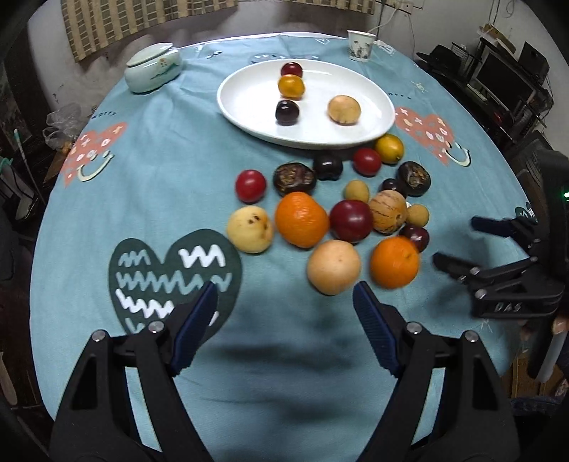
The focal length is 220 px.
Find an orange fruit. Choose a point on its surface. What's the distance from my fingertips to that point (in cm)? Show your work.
Where the fingertips would meet: at (284, 282), depth ≈ 13.1 cm
Orange fruit: at (301, 220), depth ≈ 16.4 cm
Forward = object depth − fingertip depth = 16.4 − 13.1 = 3.3 cm
Right of the fingertips ≈ 1.3 cm
Down from the fingertips ≈ -3.9 cm
Total distance = √(forward² + right² + down²) = √(3.3² + 1.3² + (-3.9)²) = 5.3 cm
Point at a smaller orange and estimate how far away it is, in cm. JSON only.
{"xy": [291, 85], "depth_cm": 26.5}
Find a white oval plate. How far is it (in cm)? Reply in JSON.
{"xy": [249, 95], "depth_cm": 28.9}
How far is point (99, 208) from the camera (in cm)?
19.6
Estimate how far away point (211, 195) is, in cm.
21.1
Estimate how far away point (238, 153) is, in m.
0.238
